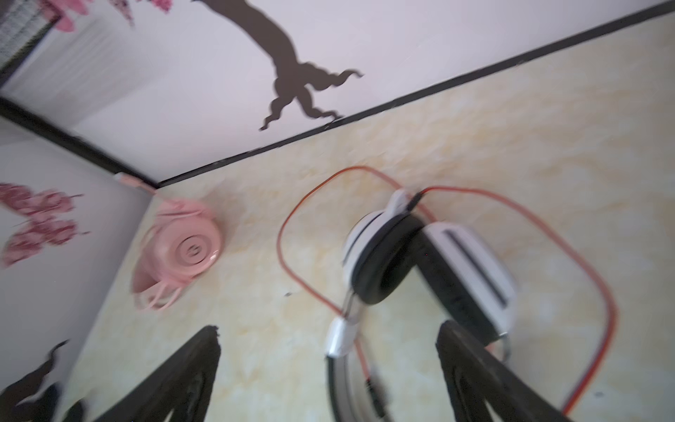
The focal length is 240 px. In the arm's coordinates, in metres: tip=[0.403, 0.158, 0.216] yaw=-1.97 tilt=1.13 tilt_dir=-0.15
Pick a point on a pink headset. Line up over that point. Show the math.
Pink headset: pixel (181, 243)
Where the gripper would land: (415, 359)
Gap right in the picture ≈ -0.330 m
Gap up in the picture ≈ 0.158 m
Picture right, in the arm's axes = (cos(yaw), sin(yaw)) = (cos(-1.97), sin(-1.97)) = (-0.389, -0.921)
Picture up, in the arm's axes = (-sin(yaw), cos(yaw)) = (0.921, -0.389)
Move = gap right * picture right + gap up * picture up = -0.330 * (-0.389, -0.921) + 0.158 * (0.921, -0.389) = (0.274, 0.242) m
Target = tip + move = (0.403, 0.158) + (0.274, 0.242) = (0.677, 0.400) m
Distance to move = sqrt(0.274^2 + 0.242^2) = 0.366 m
Lined up already (within 0.02 m)? 0.366 >= 0.02, so no
